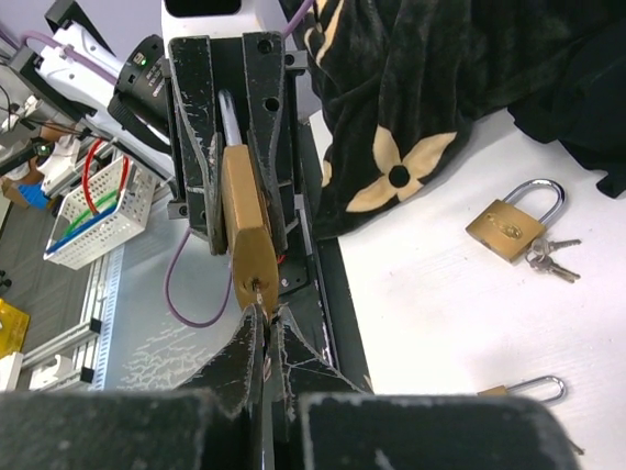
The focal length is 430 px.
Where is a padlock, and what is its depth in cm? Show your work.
Location: (505, 230)
Edges: (488, 247), (554, 181)
Span in the image = √((554 − 488)² + (247 − 181)²) = 93 px
Physical span ≈ 10.2 cm
Depth = focal length × physical span / span in the image = 430 × 10.2 / 93 = 47.2 cm
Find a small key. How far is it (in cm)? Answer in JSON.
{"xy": [544, 264], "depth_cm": 44.1}
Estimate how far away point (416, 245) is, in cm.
54.5
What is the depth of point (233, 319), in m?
0.672
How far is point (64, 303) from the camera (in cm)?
277.8
